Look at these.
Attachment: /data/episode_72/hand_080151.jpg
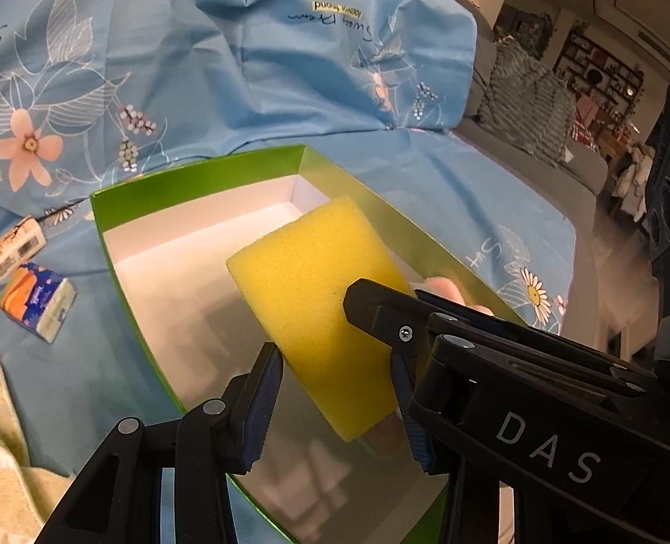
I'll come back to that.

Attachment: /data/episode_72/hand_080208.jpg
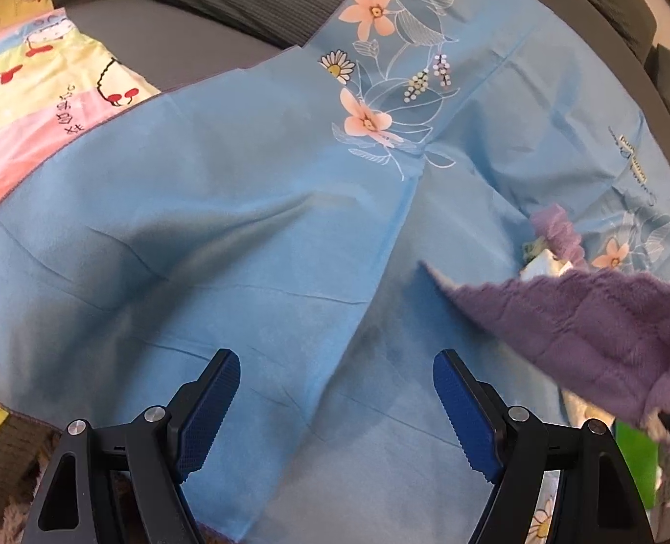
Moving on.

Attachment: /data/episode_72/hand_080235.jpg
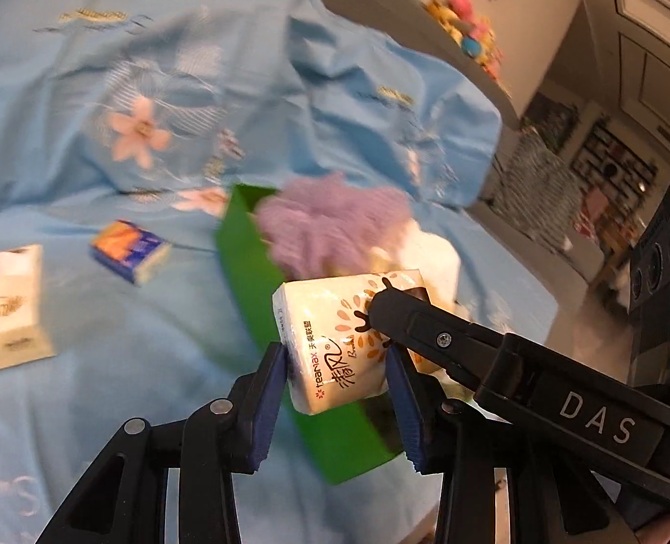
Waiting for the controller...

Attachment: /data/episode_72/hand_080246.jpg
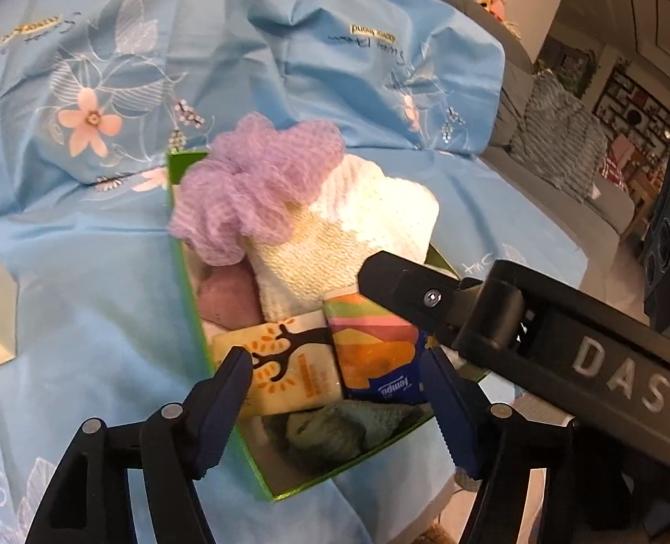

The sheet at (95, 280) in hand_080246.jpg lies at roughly 21.2cm from the camera.
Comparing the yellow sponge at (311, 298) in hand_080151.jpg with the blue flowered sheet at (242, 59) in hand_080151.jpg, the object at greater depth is the blue flowered sheet.
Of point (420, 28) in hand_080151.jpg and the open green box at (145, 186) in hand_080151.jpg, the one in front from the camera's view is the open green box at (145, 186) in hand_080151.jpg.
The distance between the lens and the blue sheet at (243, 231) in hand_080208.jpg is 18.1cm.
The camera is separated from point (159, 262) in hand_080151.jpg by 21.7cm.
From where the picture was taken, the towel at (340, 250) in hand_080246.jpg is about 17.0cm away.
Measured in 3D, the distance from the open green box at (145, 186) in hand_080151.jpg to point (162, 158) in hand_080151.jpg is 18.1cm.
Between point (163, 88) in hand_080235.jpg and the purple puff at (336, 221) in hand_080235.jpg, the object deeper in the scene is point (163, 88) in hand_080235.jpg.
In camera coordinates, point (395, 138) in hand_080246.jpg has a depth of 55.0cm.
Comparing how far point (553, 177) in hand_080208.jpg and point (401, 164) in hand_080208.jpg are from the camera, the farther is point (553, 177) in hand_080208.jpg.
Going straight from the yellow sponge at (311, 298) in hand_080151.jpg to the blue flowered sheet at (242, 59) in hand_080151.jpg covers 39.0cm.
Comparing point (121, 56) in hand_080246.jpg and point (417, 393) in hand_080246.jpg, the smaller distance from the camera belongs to point (417, 393) in hand_080246.jpg.
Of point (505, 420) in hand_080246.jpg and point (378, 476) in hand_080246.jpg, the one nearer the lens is point (505, 420) in hand_080246.jpg.
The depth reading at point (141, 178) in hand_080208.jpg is 14.0cm.
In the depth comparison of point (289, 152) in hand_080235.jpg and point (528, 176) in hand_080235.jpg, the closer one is point (289, 152) in hand_080235.jpg.
